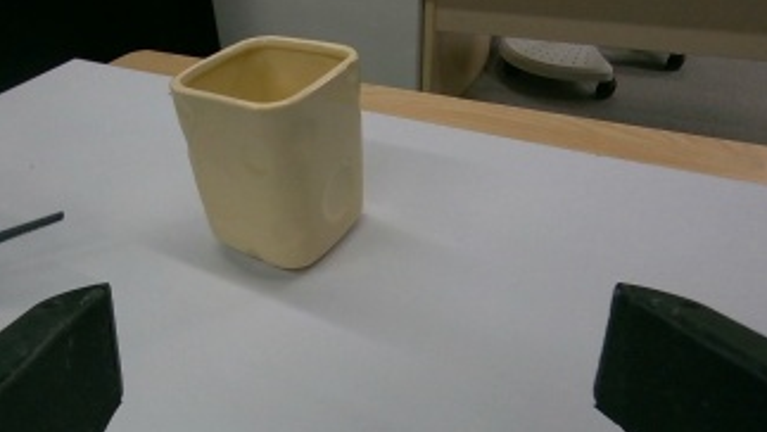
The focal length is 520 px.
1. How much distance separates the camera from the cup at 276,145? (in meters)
0.247 meters.
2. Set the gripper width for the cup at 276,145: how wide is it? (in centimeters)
9.8 centimeters.
